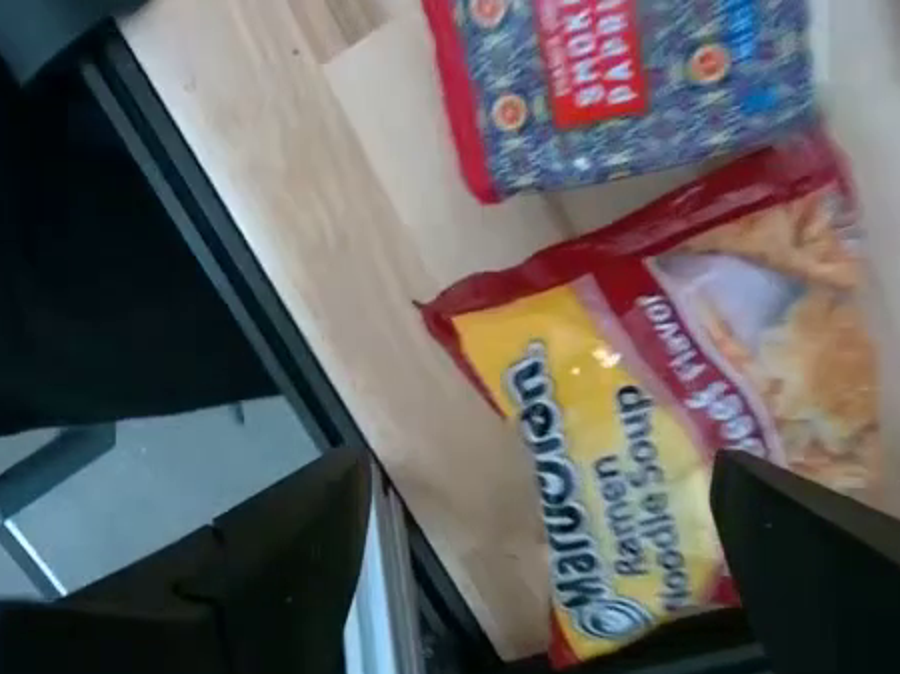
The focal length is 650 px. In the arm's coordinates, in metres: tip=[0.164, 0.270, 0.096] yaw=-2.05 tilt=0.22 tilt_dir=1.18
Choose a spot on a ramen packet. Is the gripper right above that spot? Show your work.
Ramen packet: at (665, 347)
Where the gripper would land: (576, 360)
Gap right in the picture: about 0.021 m
Gap up in the picture: about 0.004 m
Picture right, in the arm's axes = (cos(yaw), sin(yaw)) = (cos(-2.05), sin(-2.05)) = (-0.461, -0.887)
Picture up, in the arm's axes = (-sin(yaw), cos(yaw)) = (0.887, -0.461)
Move = gap right * picture right + gap up * picture up = 0.021 * (-0.461, -0.887) + 0.004 * (0.887, -0.461) = (-0.006, -0.020) m
Goal = tip + move = (0.164, 0.270) + (-0.006, -0.020) = (0.158, 0.250) m
Length of the move = sqrt((-0.006)^2 + (-0.020)^2) = 0.021 m
Lined up (within 0.02 m)? 0.021 >= 0.02, so no
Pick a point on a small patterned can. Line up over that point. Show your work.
Small patterned can: at (607, 89)
Where the gripper would land: (576, 360)
Gap right in the picture: about 0.002 m
Gap up in the picture: about 0.061 m
Picture right, in the arm's axes = (cos(yaw), sin(yaw)) = (cos(-2.05), sin(-2.05)) = (-0.461, -0.887)
Picture up, in the arm's axes = (-sin(yaw), cos(yaw)) = (0.887, -0.461)
Move = gap right * picture right + gap up * picture up = 0.002 * (-0.461, -0.887) + 0.061 * (0.887, -0.461) = (0.053, -0.030) m
Goal = tip + move = (0.164, 0.270) + (0.053, -0.030) = (0.217, 0.240) m
Length of the move = sqrt(0.053^2 + (-0.030)^2) = 0.061 m
Lined up already (within 0.02 m)? 0.061 >= 0.02, so no
